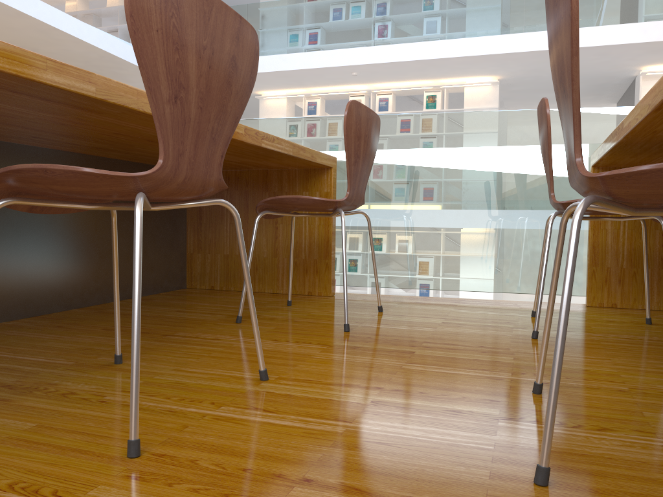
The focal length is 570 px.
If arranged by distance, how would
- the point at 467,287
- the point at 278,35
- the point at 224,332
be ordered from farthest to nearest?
the point at 278,35
the point at 467,287
the point at 224,332

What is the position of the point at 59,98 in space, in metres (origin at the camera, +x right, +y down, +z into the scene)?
(-0.53, -0.29, 1.12)

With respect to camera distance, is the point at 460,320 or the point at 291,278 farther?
the point at 291,278

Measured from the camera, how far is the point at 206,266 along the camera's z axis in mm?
2680

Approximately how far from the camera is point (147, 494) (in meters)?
0.68

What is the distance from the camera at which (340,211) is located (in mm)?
1767

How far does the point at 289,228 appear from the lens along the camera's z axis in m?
2.53

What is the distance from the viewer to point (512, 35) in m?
6.72

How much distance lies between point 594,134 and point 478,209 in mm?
540

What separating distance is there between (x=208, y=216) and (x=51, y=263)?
84 centimetres

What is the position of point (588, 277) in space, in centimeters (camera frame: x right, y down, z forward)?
(103, 12, 229)

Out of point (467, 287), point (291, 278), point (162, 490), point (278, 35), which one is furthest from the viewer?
point (278, 35)

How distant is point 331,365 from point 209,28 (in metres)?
0.75

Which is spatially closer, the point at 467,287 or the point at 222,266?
the point at 467,287

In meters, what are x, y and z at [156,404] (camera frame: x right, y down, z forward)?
(-0.31, 0.27, 1.01)

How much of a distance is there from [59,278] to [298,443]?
1.46 metres

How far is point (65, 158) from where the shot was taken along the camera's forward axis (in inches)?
78.4

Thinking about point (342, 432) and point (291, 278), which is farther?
point (291, 278)

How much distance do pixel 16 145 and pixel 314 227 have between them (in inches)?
46.2

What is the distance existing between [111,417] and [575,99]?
0.85 meters

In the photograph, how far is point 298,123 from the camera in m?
2.63

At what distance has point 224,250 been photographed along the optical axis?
265 centimetres

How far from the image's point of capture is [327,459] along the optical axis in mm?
787
